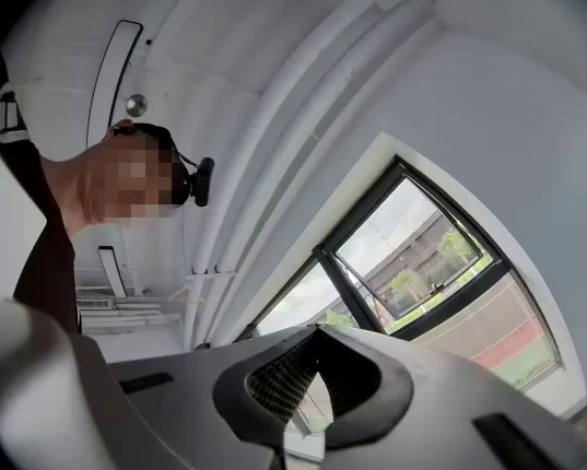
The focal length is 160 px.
> Which lies at a shorter distance from the camera: the spot at [194, 332] or the spot at [234, 242]?
the spot at [234, 242]
> Work out whether the spot at [420, 166] or the spot at [301, 196] is the more distant one.
the spot at [301, 196]
> Compare the depth of the spot at [248, 235] and the spot at [438, 183]; which is closer to the camera?
the spot at [438, 183]
> The spot at [344, 207] closer than 300 centimetres to the lens? Reply YES or NO.
YES
